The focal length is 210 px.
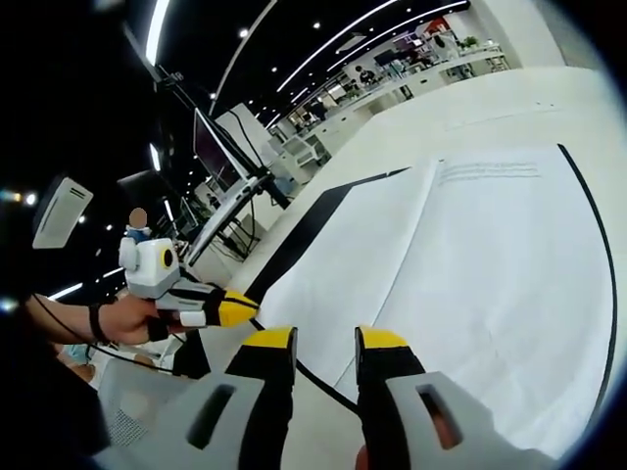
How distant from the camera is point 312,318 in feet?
0.666

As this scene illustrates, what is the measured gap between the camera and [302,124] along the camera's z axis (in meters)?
4.680

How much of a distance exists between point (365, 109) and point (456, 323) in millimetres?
2898

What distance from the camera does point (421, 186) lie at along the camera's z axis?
0.234 m

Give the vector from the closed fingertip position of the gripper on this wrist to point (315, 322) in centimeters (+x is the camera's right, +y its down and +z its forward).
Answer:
(-1.0, 2.1, 6.9)

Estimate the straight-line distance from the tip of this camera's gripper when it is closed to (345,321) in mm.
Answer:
50

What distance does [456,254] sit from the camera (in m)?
0.140

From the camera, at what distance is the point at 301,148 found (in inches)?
119.25

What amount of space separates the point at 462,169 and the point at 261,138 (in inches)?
183.57

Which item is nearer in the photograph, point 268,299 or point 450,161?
point 450,161

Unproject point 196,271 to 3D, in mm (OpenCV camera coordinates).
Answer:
(-1017, 259, 1453)

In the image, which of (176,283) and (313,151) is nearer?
(176,283)

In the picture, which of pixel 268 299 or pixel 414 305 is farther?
pixel 268 299

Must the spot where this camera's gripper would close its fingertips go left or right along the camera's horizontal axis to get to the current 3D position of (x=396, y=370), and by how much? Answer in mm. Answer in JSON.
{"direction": "right", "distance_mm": 26}

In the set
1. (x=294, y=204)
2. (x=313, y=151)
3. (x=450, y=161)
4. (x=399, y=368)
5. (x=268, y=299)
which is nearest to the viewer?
(x=399, y=368)

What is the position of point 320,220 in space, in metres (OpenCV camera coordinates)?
(-0.001, -0.035, 0.375)

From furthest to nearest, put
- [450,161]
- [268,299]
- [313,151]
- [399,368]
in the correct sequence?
1. [313,151]
2. [268,299]
3. [450,161]
4. [399,368]

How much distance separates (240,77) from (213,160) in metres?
4.251

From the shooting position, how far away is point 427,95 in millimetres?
626

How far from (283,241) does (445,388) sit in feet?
1.314

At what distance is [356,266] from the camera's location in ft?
0.715

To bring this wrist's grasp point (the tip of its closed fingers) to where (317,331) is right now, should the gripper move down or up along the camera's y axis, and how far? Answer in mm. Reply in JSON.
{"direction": "down", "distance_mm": 26}

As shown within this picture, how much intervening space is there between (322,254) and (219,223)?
11.38 inches

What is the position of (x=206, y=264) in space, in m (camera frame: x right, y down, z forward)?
(-0.903, 0.196, 1.437)

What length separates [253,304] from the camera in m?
0.248

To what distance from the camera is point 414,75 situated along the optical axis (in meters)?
1.763

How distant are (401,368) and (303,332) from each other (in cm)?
14.3
